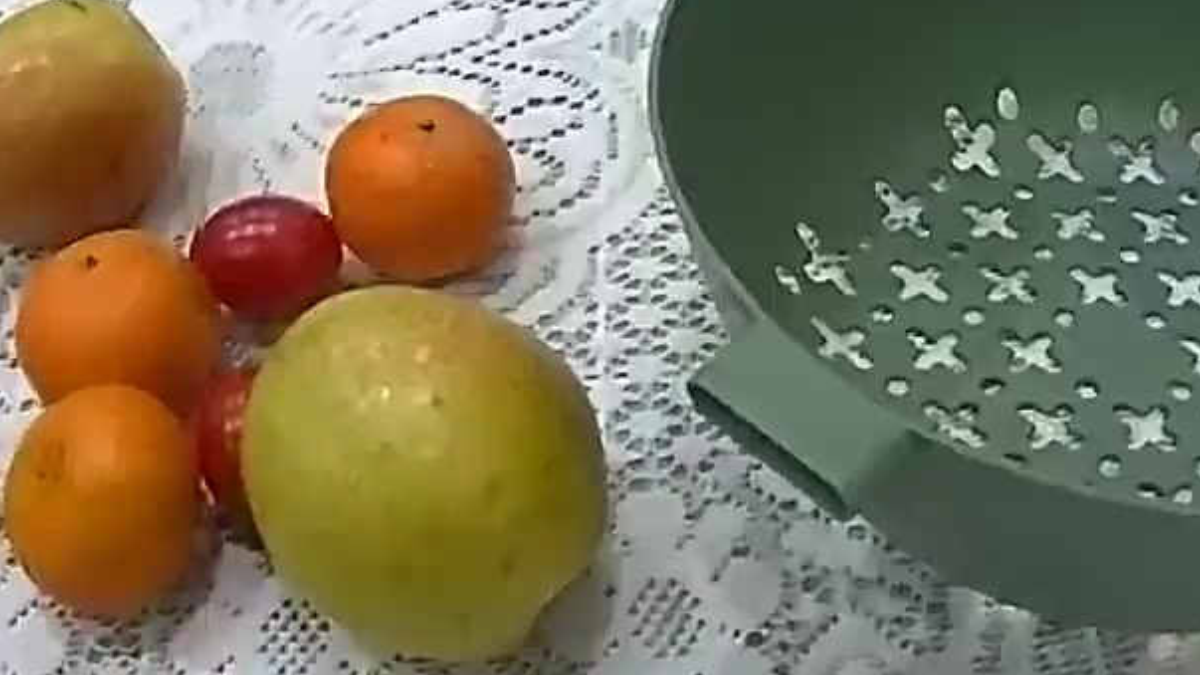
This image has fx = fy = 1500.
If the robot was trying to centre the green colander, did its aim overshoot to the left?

yes

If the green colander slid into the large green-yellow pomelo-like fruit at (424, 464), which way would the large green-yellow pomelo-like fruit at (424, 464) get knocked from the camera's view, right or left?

left

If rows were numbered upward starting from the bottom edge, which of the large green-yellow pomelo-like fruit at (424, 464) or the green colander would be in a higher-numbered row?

the green colander

